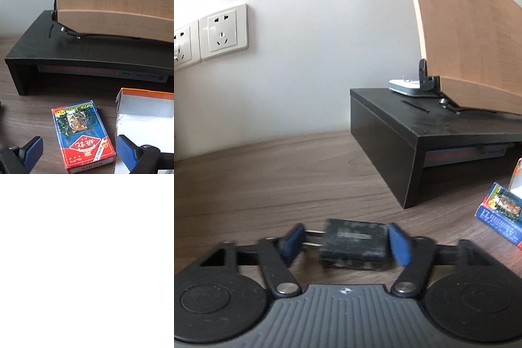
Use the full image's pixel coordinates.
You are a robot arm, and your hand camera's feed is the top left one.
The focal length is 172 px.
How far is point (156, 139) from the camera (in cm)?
20.9
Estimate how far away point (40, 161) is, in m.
0.199
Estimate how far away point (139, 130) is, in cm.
21.9
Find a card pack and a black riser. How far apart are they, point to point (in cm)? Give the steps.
Card pack: at (82, 136), depth ≈ 20.2 cm
Black riser: at (124, 56), depth ≈ 21.4 cm
Gap across the image ≈ 11.5 cm
Depth gap = 21.4 - 20.2 = 1.2 cm
Total distance = √(gap across the image² + depth gap²) = √(11.5² + 1.2²) = 11.6 cm
